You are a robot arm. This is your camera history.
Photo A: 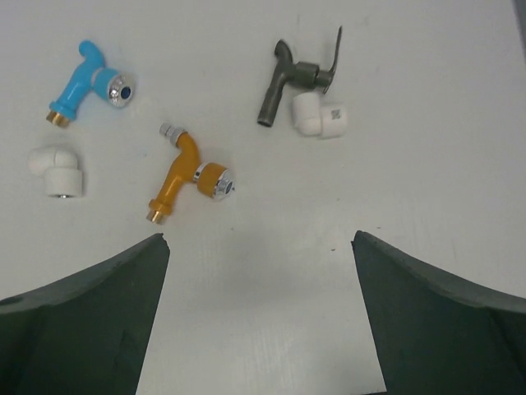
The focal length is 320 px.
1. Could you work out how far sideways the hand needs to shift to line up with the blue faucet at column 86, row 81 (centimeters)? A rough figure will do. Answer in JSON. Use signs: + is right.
{"right_cm": -20}
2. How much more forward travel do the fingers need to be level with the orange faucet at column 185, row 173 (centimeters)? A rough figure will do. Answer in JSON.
{"estimate_cm": 17}
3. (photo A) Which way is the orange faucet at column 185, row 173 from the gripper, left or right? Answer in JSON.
{"estimate": "left"}
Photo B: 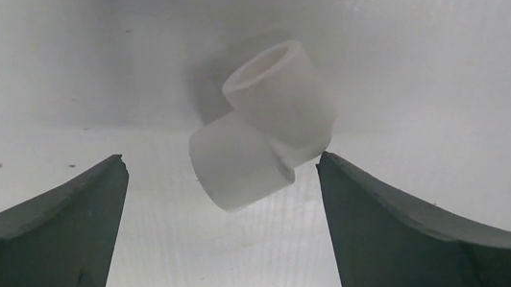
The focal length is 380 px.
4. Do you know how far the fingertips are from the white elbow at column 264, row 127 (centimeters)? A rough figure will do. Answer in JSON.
{"estimate_cm": 2}
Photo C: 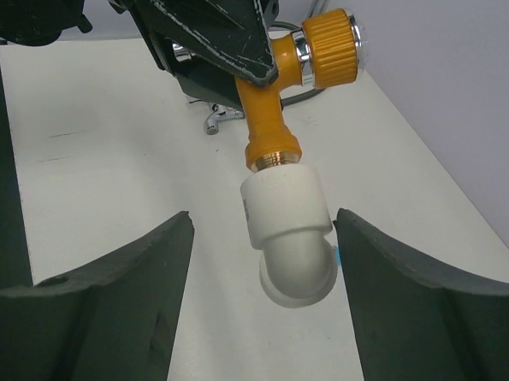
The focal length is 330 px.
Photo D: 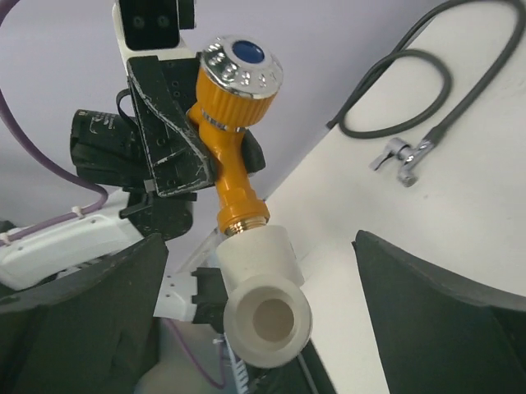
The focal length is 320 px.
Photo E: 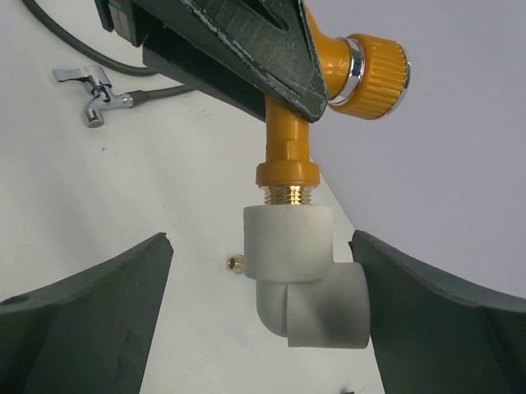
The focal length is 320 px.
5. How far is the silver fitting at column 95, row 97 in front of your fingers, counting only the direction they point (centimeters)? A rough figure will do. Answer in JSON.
{"estimate_cm": 30}
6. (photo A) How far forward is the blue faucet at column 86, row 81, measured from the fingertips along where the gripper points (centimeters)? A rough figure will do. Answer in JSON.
{"estimate_cm": 26}
